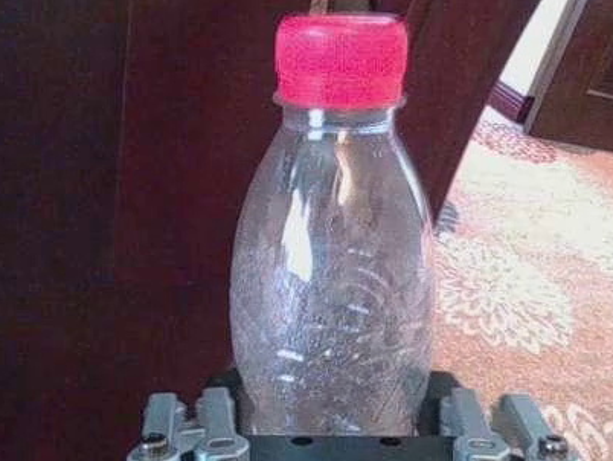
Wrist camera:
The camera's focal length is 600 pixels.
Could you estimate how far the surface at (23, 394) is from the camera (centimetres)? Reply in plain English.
The surface at (23, 394) is at a depth of 57.9 centimetres.
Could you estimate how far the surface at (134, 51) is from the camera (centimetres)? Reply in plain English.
The surface at (134, 51) is at a depth of 58.7 centimetres.
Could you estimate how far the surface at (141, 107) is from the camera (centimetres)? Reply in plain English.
The surface at (141, 107) is at a depth of 62.0 centimetres.
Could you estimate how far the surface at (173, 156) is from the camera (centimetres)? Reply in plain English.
The surface at (173, 156) is at a depth of 66.1 centimetres.
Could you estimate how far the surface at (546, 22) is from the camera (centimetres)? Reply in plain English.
The surface at (546, 22) is at a depth of 187.9 centimetres.
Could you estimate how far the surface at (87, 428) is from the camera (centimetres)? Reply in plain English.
The surface at (87, 428) is at a depth of 56.8 centimetres.
